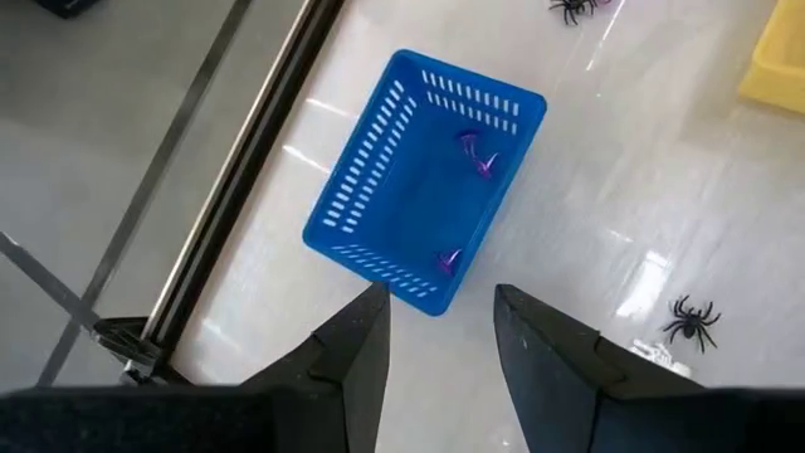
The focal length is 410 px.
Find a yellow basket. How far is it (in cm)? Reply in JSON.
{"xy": [772, 86], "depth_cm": 23.9}
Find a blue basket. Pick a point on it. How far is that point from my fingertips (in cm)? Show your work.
Where the fingertips would meet: pixel (443, 302), depth ≈ 11.0 cm
Blue basket: pixel (411, 195), depth ≈ 32.4 cm
Ahead = object depth − fingertip depth = 32.4 − 11.0 = 21.4 cm
Right of the fingertips ≈ -0.5 cm
Down from the fingertips ≈ -4.7 cm
Total distance = √(ahead² + right² + down²) = √(21.4² + (-0.5)² + (-4.7)²) = 21.9 cm
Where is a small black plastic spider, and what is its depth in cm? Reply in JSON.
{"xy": [692, 322], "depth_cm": 25.8}
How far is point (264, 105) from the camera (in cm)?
36.3
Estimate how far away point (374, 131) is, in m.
0.298
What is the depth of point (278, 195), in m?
0.365
